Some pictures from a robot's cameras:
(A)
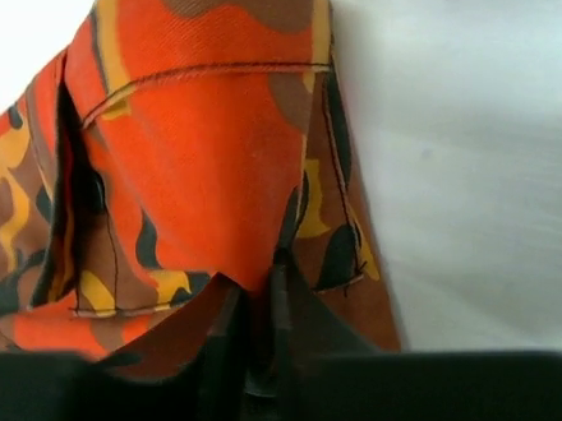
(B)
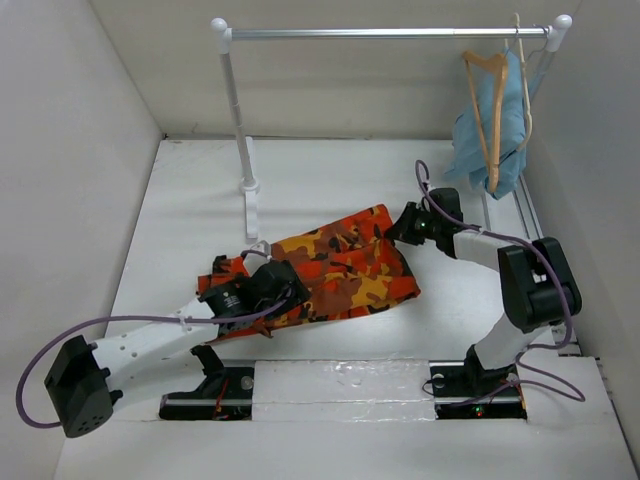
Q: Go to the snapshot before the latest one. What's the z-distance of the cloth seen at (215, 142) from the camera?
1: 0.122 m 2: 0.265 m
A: 1
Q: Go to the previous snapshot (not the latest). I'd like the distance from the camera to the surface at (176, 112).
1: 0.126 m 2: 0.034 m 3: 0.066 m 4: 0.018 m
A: 1
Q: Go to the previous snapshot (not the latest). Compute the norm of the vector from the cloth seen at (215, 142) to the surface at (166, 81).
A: 0.021 m.
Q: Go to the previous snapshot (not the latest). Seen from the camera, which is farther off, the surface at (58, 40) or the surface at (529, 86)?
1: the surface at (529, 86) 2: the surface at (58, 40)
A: 2
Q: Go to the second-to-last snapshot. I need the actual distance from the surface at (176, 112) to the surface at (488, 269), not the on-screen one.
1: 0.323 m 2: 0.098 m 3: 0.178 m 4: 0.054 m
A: 2
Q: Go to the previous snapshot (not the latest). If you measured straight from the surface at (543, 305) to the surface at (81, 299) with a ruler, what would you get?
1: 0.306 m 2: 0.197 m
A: 2
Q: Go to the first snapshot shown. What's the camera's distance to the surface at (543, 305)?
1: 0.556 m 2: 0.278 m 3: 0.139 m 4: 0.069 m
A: 3
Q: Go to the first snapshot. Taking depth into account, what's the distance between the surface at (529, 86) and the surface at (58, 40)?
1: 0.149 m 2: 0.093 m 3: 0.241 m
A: 3
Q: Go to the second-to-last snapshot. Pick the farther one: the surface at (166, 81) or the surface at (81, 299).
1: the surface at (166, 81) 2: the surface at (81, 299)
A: 2
